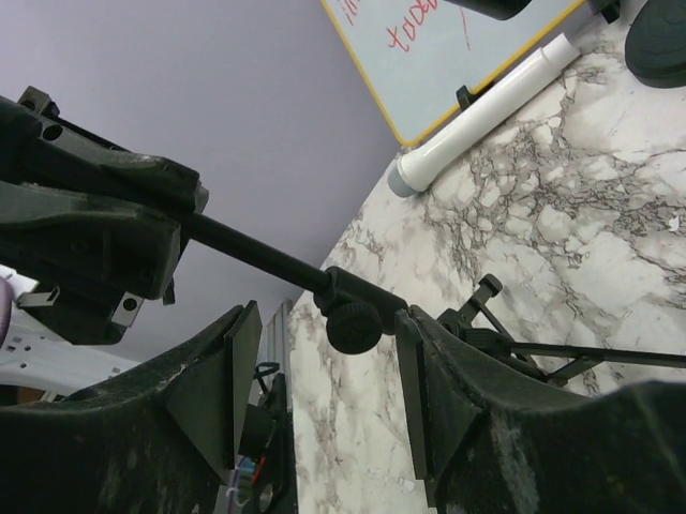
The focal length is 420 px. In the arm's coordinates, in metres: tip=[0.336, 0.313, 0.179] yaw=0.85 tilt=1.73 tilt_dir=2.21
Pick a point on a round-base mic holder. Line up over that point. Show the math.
Round-base mic holder: pixel (656, 40)
Spot straight below the gripper: (329, 315)
Offset right in the image ≈ 0.178 m
Offset up in the image ≈ 0.205 m
Image right, in the arm's axes = (cos(yaw), sin(yaw)) = (cos(0.85), sin(0.85)) = (0.660, 0.751)
Image up, in the arm's axes = (-sin(yaw), cos(yaw)) = (-0.751, 0.660)
Move = offset right × image right + offset up × image up = 0.178 × (0.660, 0.751) + 0.205 × (-0.751, 0.660) = (-0.036, 0.269) m
Target = tip + move = (0.336, 0.313) + (-0.036, 0.269) = (0.300, 0.582) m
Distance to move = √((-0.036)² + 0.269²) = 0.271 m
Already lined up (within 0.02 m)? 0.271 ≥ 0.02, so no
